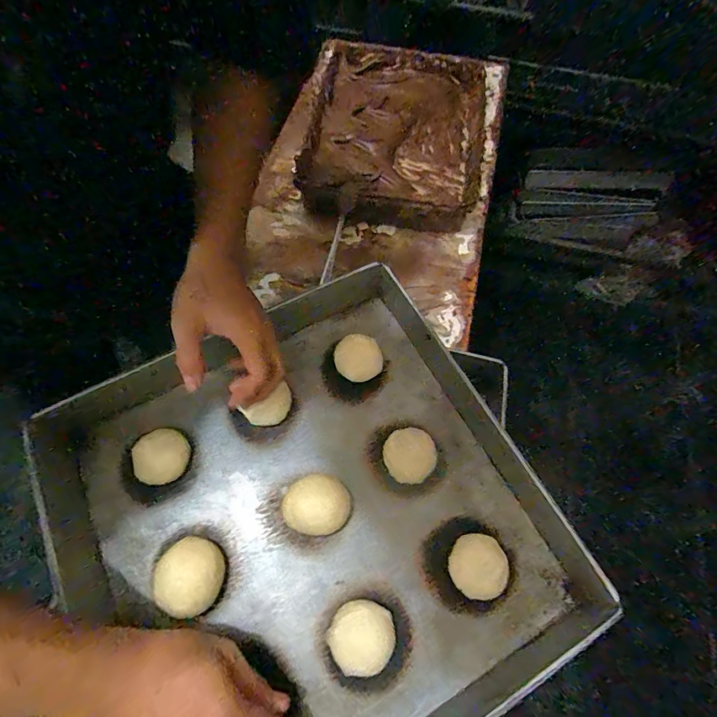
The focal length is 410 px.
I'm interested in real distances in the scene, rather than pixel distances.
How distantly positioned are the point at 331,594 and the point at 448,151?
0.707 metres

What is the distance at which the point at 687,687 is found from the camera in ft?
1.038

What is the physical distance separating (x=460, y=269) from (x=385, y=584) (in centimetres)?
44.3

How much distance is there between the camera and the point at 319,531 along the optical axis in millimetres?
397

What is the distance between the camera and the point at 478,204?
0.661 meters

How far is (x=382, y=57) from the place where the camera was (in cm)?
75.7

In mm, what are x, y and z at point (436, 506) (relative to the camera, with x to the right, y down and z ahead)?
(81, 153, 420)

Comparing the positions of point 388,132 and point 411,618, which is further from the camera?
point 388,132

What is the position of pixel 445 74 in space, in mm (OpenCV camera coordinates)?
(161, -525, 749)

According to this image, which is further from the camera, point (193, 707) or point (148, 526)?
point (148, 526)

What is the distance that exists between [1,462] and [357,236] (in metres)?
0.515

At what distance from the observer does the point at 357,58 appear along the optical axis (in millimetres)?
750

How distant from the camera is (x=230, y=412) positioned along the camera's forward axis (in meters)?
0.459

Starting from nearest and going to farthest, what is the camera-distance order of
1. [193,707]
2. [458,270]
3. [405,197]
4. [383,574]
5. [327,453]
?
[193,707] → [383,574] → [327,453] → [458,270] → [405,197]

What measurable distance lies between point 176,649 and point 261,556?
11.4cm

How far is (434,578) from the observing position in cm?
39.6

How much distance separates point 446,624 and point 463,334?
35.3 centimetres

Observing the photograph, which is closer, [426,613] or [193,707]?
[193,707]

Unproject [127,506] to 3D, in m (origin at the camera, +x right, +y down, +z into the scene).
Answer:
(-0.236, 0.151, 0.414)

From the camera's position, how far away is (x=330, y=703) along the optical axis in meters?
0.355

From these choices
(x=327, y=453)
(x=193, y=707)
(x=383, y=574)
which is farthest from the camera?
(x=327, y=453)

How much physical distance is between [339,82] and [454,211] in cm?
32.8

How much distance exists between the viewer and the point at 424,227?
66.4 centimetres
